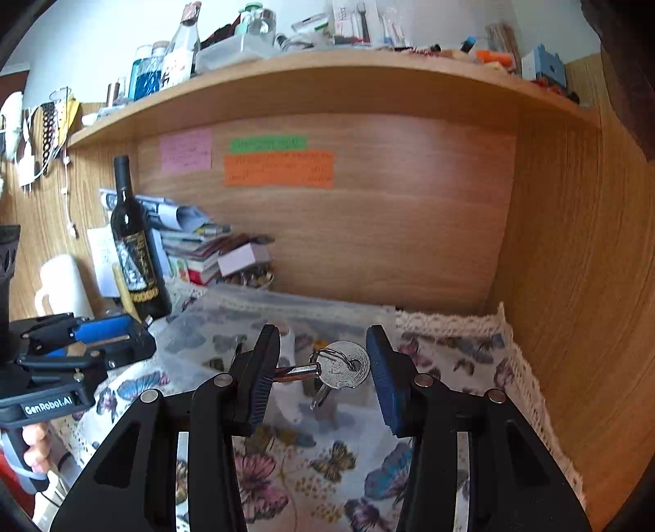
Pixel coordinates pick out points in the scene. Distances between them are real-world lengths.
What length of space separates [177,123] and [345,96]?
297mm

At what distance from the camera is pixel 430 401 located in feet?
0.211

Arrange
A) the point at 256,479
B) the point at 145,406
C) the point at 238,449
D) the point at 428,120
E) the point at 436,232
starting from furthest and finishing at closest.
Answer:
the point at 436,232 > the point at 428,120 > the point at 238,449 > the point at 256,479 > the point at 145,406

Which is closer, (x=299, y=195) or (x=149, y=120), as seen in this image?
(x=149, y=120)

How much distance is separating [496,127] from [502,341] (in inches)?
13.16

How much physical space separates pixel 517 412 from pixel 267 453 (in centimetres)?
22.6

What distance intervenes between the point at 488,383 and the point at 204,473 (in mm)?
350

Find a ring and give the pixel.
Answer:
(338, 353)

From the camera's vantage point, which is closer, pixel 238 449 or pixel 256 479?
pixel 256 479

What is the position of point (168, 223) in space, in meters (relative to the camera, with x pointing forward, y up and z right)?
(0.367, 0.081, -0.259)

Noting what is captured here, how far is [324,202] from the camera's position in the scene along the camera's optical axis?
0.418 meters

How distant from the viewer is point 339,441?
0.212m

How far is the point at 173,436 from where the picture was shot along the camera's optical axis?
6.0 cm

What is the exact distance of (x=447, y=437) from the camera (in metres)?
0.050

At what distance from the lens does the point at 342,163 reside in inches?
15.12

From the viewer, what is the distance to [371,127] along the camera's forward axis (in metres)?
0.347

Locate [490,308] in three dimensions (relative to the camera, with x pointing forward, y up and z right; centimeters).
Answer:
(38.9, -6.9, 31.3)

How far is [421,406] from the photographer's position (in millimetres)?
67
